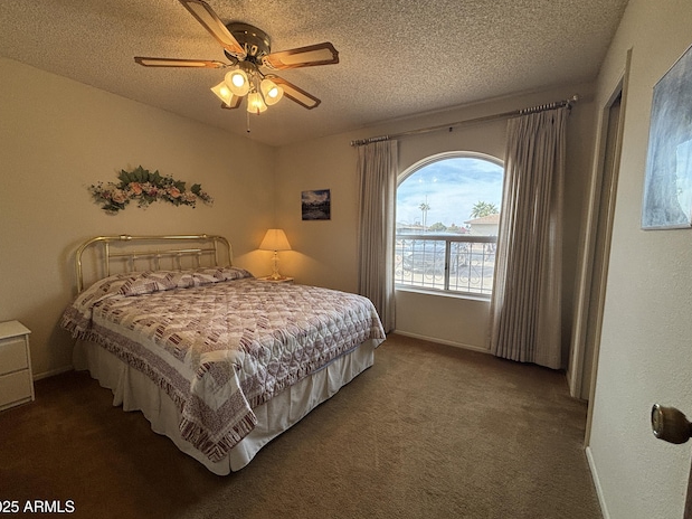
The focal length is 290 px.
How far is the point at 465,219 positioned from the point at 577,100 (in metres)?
1.38

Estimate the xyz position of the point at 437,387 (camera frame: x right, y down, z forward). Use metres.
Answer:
(0.78, 1.10, 2.51)

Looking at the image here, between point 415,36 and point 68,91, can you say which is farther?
point 68,91

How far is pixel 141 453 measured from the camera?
1703 mm

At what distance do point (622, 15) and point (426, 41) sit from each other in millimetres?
1140

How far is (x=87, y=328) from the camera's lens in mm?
2354

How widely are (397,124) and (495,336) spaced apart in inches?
104

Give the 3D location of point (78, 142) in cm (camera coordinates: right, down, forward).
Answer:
(-246, -107, 268)

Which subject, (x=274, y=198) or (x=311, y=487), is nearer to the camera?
(x=311, y=487)

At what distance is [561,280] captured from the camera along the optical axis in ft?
9.01

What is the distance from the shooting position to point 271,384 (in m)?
1.73

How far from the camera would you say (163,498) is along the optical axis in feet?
4.68

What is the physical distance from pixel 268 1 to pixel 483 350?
351 centimetres

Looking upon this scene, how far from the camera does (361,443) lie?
6.03 ft

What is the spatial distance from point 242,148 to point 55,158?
2030mm

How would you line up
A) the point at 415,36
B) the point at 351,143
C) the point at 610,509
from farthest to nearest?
the point at 351,143, the point at 415,36, the point at 610,509

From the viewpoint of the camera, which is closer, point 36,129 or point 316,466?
point 316,466

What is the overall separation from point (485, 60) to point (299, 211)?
2.92 m

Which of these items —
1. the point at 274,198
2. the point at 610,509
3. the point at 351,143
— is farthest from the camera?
the point at 274,198

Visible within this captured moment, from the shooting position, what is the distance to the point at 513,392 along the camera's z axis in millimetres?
2459

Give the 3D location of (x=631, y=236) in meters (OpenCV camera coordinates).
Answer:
(1.31, -0.10, 1.37)

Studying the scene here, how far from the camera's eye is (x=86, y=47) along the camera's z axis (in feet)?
7.10

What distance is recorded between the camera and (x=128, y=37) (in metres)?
2.05
